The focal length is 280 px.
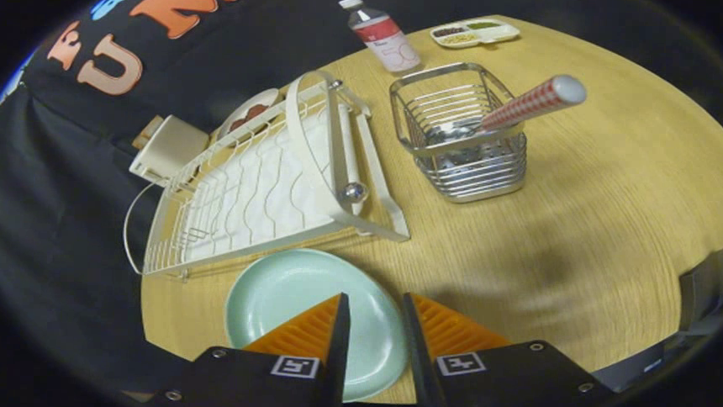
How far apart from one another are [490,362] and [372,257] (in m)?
0.19

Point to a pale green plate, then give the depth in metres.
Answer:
[290,296], 0.248 metres

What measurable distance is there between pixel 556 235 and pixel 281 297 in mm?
254

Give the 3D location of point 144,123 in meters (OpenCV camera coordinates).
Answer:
(-0.715, -0.304, 0.659)

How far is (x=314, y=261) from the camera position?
242 millimetres

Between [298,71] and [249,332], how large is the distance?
0.65 meters

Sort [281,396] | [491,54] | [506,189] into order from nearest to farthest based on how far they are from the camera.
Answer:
1. [281,396]
2. [506,189]
3. [491,54]

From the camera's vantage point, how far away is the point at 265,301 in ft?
0.85

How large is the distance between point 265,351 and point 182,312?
417 mm

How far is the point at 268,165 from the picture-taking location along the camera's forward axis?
0.39m

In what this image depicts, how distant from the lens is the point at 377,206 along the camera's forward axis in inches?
10.56

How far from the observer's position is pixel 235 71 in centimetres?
58.0

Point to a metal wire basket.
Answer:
(466, 145)

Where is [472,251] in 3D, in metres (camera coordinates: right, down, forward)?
(0.088, 0.043, 0.203)

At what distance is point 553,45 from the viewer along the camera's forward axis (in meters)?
0.24

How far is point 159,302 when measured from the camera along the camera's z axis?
17.32 inches

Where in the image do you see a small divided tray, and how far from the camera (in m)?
(475,32), 0.335 m

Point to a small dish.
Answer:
[249,113]

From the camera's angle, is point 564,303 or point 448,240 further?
point 448,240

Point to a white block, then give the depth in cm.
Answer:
(167, 147), 50.5 cm

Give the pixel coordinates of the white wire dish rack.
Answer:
(256,185)

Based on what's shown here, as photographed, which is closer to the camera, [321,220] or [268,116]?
[321,220]

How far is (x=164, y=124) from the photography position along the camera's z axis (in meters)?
0.51
